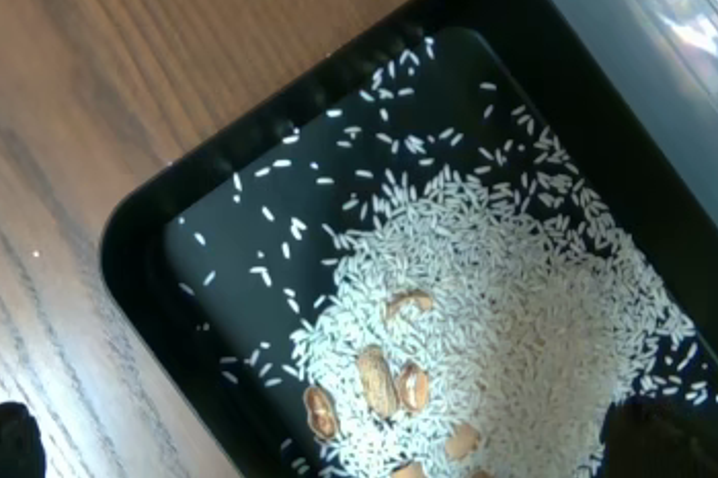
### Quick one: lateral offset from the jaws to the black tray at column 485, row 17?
Should be 0.067 m to the right.

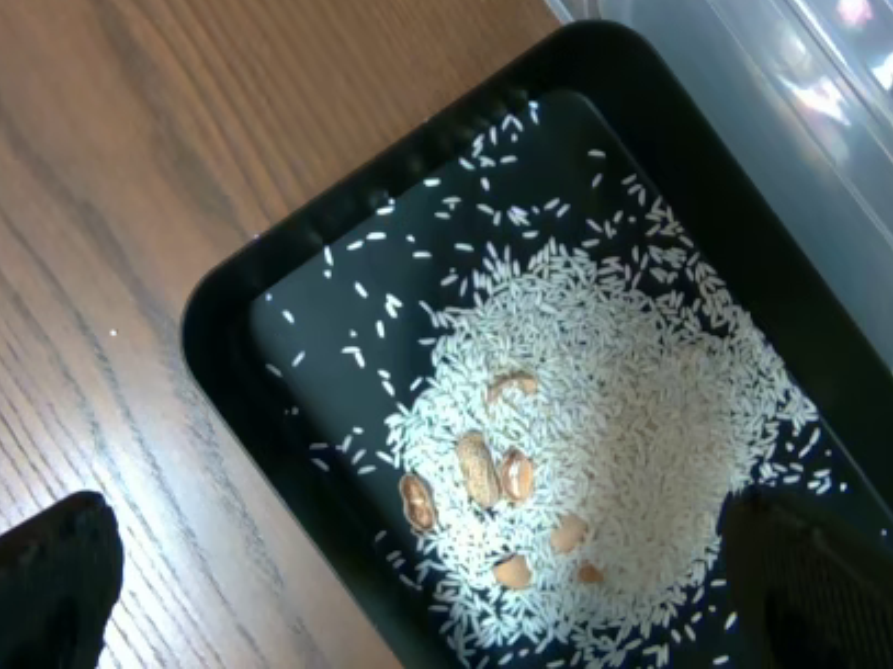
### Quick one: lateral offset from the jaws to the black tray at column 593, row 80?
Should be 0.067 m to the right.

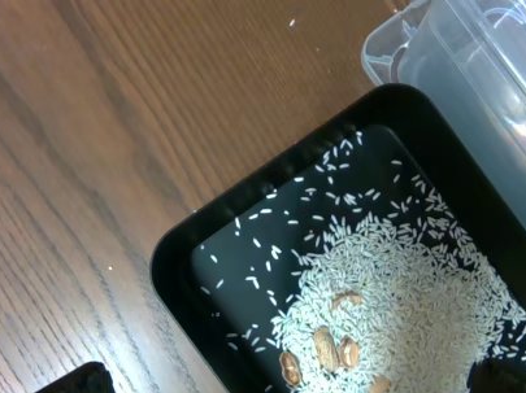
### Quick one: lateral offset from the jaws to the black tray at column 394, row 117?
Should be 0.067 m to the right.

